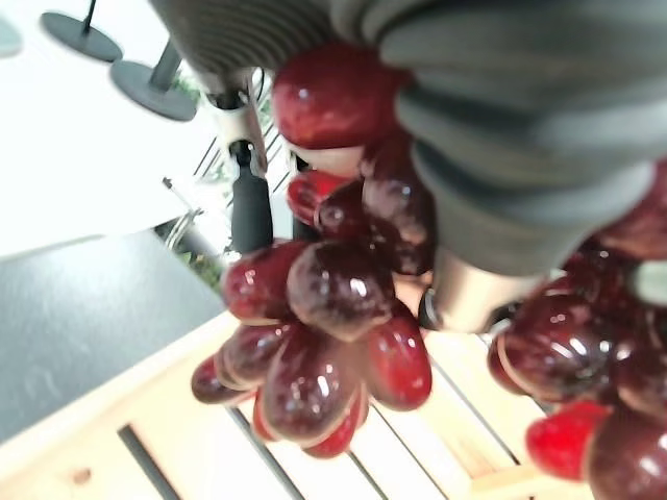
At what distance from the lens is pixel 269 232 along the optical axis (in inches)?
5.07

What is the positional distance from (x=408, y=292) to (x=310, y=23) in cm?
7.0

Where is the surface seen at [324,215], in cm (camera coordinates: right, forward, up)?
(-0.5, 9.9, 1.6)

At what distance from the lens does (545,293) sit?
9.2 cm

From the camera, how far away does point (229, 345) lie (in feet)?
0.35

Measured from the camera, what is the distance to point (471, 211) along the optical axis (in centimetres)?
5.9

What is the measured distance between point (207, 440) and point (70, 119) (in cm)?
132.3

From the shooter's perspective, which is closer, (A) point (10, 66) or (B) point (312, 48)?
(B) point (312, 48)

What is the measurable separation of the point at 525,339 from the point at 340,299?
5.1 centimetres

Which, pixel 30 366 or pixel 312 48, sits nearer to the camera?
pixel 312 48

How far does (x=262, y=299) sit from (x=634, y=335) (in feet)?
0.32

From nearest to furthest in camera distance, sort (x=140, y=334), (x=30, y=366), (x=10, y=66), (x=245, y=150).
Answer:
(x=245, y=150)
(x=30, y=366)
(x=140, y=334)
(x=10, y=66)

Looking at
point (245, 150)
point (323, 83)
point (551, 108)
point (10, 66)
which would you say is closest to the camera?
point (551, 108)

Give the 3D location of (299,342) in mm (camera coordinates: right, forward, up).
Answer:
(-11, 92, -21)

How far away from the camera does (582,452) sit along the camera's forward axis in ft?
0.28

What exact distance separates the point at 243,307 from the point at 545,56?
89 mm

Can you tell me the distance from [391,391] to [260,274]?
0.05 meters

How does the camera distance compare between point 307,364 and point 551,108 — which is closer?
point 551,108

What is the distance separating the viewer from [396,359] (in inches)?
3.73

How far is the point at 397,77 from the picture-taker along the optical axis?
6.8 cm

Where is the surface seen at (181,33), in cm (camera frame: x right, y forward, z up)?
(-3.3, 6.8, 4.8)

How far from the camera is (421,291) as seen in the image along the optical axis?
96 millimetres

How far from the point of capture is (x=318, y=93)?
0.238 ft
